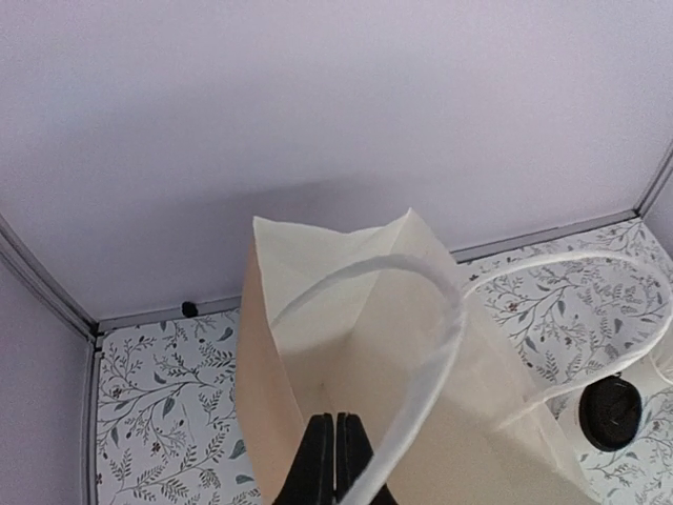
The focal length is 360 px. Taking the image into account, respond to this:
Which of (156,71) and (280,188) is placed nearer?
(156,71)

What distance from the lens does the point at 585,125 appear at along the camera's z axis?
428 mm

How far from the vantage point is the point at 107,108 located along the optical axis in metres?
0.28

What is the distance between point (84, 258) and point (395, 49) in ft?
1.52

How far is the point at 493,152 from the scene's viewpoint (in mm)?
435

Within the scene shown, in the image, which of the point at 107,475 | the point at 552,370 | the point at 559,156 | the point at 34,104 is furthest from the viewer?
the point at 559,156

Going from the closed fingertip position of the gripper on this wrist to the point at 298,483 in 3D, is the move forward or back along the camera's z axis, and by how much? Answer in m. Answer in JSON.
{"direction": "back", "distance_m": 0.033}

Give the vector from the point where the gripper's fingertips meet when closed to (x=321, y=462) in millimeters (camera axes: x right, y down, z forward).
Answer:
(-3, -5, -25)

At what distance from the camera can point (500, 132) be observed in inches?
16.20

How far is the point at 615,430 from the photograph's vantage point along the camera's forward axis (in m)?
0.26

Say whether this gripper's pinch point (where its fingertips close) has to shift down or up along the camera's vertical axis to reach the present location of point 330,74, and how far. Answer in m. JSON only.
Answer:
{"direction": "up", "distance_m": 0.218}

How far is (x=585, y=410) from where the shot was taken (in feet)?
0.94

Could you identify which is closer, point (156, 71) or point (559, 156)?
point (156, 71)

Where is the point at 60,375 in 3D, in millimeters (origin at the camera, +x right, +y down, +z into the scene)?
(-417, 195, 414)

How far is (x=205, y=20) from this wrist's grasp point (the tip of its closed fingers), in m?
0.31

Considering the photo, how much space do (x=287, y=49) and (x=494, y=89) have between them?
241mm

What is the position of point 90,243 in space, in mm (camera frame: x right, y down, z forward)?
(-318, -5, 397)

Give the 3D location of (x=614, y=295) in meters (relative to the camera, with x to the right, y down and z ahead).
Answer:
(0.496, 0.084, 0.495)

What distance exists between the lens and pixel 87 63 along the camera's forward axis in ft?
0.80

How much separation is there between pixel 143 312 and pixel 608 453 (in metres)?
0.73

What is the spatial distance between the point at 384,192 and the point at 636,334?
49.7 centimetres

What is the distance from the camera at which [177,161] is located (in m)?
0.35

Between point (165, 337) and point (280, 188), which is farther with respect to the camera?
point (165, 337)

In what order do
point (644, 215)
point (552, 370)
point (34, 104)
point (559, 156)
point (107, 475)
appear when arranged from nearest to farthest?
point (34, 104), point (107, 475), point (552, 370), point (559, 156), point (644, 215)

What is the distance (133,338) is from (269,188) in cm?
32.8

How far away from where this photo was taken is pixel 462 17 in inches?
11.48

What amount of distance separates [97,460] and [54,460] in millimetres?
68
